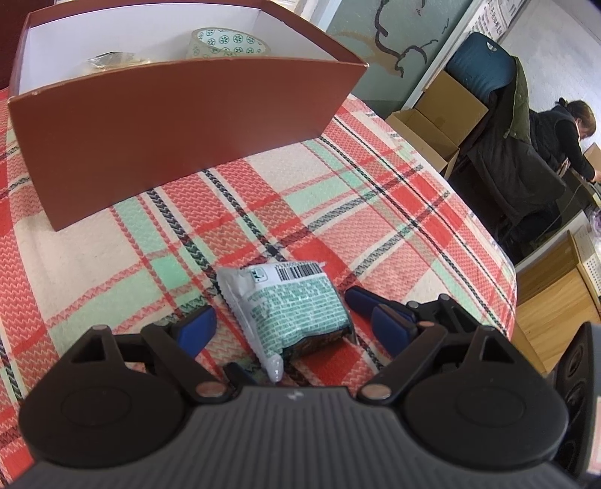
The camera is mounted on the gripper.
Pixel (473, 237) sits 29.5 centimetres from the camera.
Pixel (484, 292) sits 24.6 centimetres from the camera.
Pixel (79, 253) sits 13.6 centimetres from the camera.
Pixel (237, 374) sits 12.7 centimetres from the camera.
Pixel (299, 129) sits 25.5 centimetres from the camera.
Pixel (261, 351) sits 13.0 centimetres from the camera.
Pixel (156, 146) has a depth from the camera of 15.0 centimetres.
